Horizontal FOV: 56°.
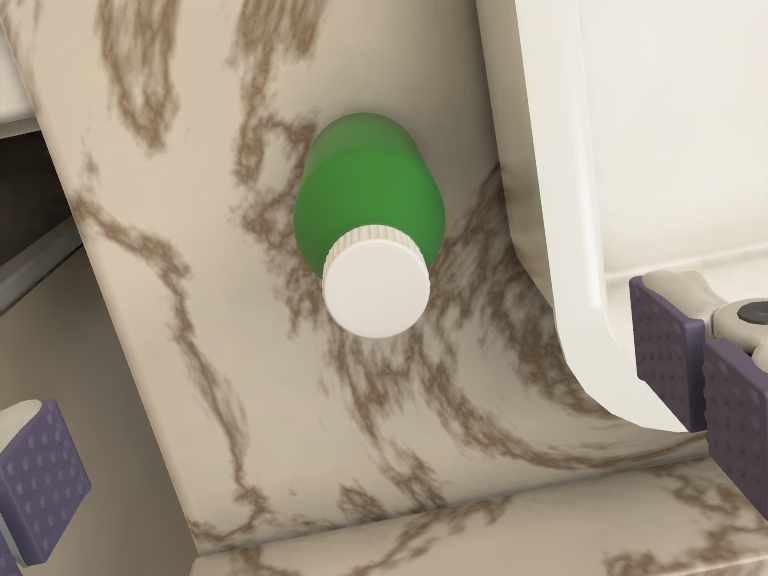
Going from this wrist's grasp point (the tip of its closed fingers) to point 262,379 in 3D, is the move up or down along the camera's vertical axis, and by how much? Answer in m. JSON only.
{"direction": "down", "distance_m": 0.034}

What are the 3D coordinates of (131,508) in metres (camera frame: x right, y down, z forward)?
(-0.261, 0.228, 0.747)

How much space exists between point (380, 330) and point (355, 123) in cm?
14.4

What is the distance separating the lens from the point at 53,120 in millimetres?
365

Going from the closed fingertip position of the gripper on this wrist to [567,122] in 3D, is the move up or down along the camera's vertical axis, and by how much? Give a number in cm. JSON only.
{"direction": "up", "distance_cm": 7.6}

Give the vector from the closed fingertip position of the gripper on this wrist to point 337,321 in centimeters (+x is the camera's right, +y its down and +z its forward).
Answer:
(-0.7, -1.0, 6.7)

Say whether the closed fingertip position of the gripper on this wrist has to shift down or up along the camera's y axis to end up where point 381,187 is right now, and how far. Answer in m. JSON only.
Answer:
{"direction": "up", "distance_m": 0.055}

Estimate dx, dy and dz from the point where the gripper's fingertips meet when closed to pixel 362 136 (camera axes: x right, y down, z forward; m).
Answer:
(-0.002, -0.081, 0.145)

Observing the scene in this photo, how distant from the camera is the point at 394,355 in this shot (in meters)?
0.42

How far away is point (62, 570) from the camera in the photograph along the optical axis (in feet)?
1.95

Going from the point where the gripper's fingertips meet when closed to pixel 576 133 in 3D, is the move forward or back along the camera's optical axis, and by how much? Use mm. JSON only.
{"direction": "forward", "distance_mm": 101}

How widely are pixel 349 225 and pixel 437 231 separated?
0.145ft

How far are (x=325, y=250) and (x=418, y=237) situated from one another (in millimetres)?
32

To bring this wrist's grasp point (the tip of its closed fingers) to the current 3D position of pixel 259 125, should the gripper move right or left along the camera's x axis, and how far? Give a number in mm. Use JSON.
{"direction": "left", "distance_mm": 57}

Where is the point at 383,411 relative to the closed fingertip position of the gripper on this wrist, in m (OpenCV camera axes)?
(0.007, 0.054, 0.285)

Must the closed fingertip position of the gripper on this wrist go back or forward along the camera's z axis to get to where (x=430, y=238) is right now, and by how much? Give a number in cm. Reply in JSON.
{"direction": "forward", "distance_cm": 11.4}

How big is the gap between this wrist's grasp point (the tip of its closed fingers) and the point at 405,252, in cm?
6.9

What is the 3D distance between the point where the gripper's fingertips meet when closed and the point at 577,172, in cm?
14.3

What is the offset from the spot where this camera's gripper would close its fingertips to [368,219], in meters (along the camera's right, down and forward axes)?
(0.002, -0.042, 0.089)

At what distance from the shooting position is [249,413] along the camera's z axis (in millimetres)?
429
